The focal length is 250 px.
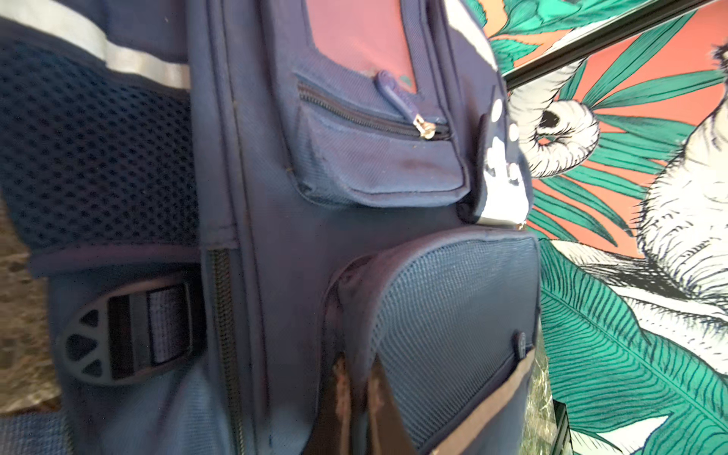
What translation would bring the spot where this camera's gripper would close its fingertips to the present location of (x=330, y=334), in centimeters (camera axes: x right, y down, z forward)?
(-1.1, -1.0, 0.1)

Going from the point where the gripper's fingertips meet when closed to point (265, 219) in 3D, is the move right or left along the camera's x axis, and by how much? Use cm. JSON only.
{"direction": "left", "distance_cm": 3.2}

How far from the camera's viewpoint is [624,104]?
0.503 meters

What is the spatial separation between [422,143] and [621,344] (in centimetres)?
67.5

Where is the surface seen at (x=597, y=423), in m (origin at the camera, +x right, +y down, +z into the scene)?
(0.512, 0.406, 0.545)

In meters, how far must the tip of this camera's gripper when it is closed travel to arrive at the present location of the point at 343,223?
0.052

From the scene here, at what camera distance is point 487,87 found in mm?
234

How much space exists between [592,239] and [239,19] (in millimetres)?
712

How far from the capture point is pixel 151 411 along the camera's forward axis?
0.271ft

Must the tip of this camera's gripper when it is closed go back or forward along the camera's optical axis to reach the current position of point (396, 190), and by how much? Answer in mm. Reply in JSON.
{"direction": "forward", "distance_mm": 27}

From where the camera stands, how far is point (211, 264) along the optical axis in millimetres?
81

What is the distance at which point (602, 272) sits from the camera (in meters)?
0.532

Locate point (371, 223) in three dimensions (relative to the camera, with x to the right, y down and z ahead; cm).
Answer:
(0.6, 0.1, 11.9)

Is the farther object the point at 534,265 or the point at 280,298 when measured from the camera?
the point at 534,265

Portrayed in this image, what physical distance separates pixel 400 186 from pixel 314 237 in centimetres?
5.0

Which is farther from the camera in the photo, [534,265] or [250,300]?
[534,265]

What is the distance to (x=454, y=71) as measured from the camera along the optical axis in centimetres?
19.4

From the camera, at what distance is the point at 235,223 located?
0.084 meters

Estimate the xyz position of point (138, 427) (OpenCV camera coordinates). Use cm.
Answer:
(-6.9, 6.1, 8.0)

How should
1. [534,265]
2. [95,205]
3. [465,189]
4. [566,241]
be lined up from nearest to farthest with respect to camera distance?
[95,205]
[465,189]
[534,265]
[566,241]

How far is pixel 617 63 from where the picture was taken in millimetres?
507

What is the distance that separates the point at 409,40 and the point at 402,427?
0.193 m

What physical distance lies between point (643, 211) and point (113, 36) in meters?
0.749

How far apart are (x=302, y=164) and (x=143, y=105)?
56 mm

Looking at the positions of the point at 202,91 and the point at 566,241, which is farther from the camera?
the point at 566,241

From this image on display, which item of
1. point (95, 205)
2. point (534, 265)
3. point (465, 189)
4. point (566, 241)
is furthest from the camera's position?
point (566, 241)

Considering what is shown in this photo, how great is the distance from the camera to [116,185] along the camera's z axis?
0.081 metres
